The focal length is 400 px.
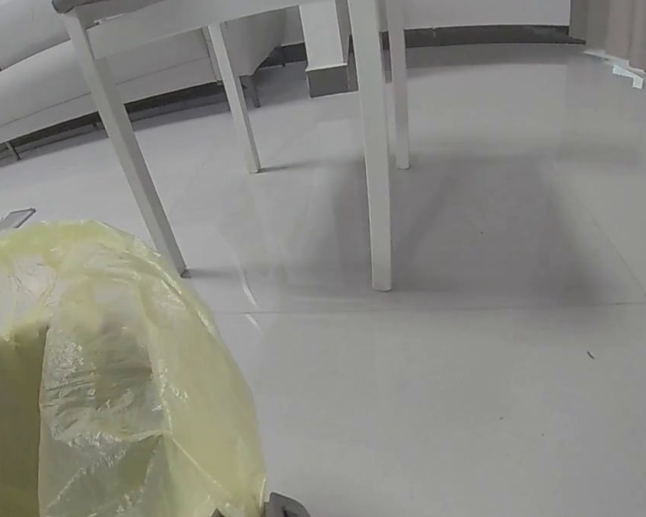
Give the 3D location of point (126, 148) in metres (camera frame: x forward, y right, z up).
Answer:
(0.490, -0.262, 0.155)

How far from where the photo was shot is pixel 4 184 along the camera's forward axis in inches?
50.07

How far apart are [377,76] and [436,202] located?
1.185 ft

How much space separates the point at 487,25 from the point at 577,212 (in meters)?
1.636

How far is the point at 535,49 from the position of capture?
1682mm

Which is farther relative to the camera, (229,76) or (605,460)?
(229,76)

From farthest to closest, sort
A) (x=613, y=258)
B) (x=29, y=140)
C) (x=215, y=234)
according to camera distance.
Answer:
(x=29, y=140) → (x=215, y=234) → (x=613, y=258)

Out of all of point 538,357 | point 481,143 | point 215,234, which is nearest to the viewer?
point 538,357

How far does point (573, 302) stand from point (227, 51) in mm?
735

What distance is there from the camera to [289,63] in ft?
6.289

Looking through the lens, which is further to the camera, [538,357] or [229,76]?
[229,76]

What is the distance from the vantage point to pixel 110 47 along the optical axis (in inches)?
15.71

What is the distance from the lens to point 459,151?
853 millimetres

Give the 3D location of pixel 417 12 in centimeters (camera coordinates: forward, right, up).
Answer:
(180.2, 49.4, 120.0)

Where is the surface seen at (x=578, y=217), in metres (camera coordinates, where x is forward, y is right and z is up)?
(0.618, 0.428, 0.073)

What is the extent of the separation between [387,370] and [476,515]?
179 millimetres

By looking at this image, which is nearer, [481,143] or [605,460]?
[605,460]

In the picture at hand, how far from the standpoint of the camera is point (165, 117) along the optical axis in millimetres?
1511

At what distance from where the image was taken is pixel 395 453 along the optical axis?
0.354 m

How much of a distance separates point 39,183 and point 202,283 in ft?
3.377

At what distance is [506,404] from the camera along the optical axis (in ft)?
1.245

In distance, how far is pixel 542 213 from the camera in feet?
2.087

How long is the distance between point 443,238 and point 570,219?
22.7cm
